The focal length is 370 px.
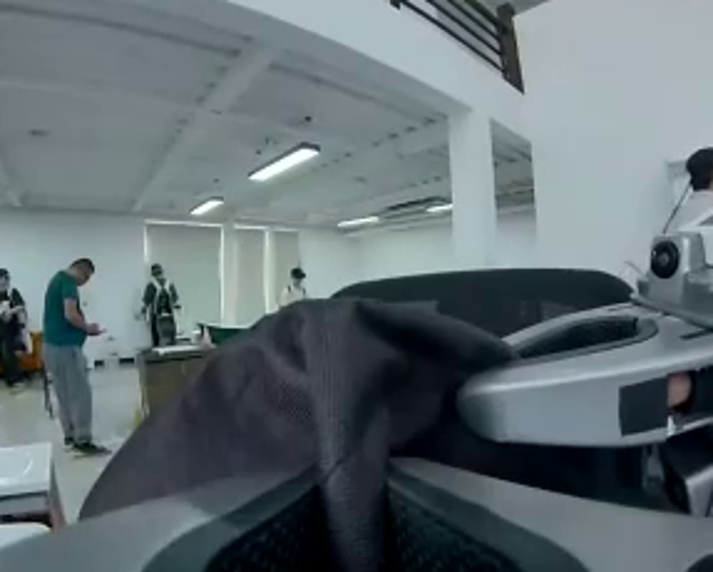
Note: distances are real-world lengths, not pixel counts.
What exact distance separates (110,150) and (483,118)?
3.581 meters

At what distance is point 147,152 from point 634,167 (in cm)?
458.2

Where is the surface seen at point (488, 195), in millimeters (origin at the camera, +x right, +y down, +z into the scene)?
(942, -644, 2565)

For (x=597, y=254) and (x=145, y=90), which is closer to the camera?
(x=145, y=90)

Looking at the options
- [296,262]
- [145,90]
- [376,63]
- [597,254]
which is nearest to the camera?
[376,63]

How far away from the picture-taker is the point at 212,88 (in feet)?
7.994

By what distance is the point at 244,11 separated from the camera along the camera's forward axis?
4.474 feet

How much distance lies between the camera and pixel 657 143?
2435 millimetres

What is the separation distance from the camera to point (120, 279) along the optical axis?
4788mm

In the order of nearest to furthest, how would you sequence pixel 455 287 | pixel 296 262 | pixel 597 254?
pixel 455 287
pixel 597 254
pixel 296 262

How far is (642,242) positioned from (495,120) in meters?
1.512

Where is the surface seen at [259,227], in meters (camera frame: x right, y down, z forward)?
(-1.340, -0.809, 5.049)

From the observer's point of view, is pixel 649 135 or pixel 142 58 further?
pixel 649 135

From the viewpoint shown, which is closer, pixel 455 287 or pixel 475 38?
pixel 455 287

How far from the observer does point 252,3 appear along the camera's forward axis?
135.7 cm

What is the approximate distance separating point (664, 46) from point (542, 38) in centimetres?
110.2

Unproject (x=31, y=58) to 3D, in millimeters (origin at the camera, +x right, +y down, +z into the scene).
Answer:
(-2039, -1427, 1662)

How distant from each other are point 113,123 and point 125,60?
105.2cm

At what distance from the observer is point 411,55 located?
202.4 cm

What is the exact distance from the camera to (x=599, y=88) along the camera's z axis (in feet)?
8.771

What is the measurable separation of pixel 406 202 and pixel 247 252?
2279mm

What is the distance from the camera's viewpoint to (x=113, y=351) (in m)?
4.758

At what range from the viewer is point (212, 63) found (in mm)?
2120
